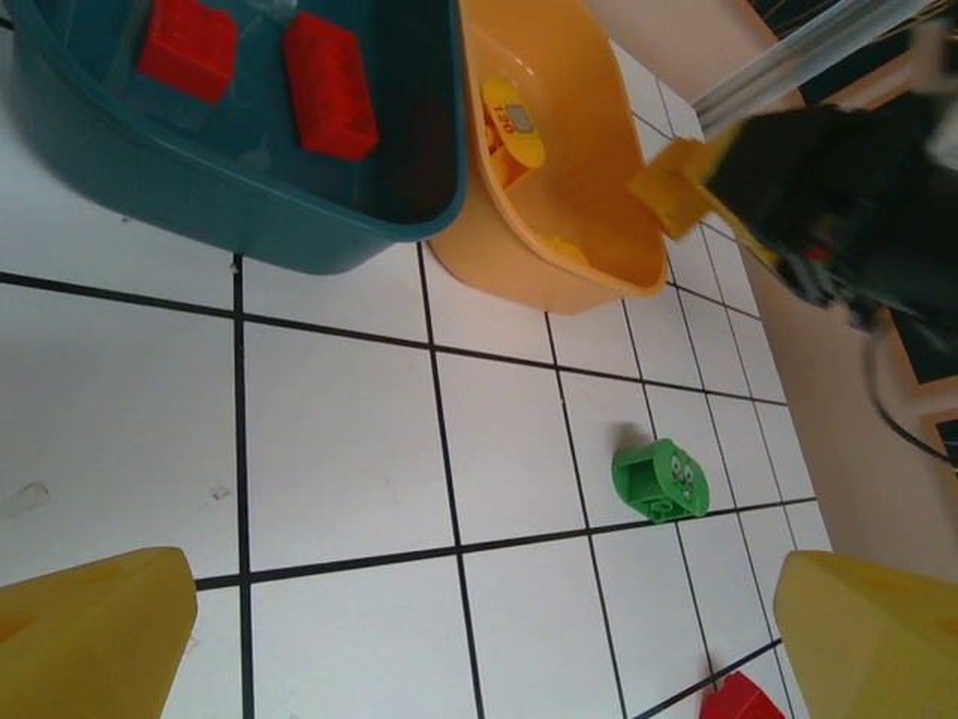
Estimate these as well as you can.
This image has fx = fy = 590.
For the green lego at pixel (660, 480) to get to the red lego at pixel (187, 53), it must be dragged across the image to the left.
the green lego at pixel (660, 480) is the destination; in depth from the camera, the red lego at pixel (187, 53) goes farther
best vertical move in the frame to get away from the red lego at pixel (187, 53): down
the on-screen vertical direction for getting the red lego at pixel (187, 53) to the green lego at pixel (660, 480) is down
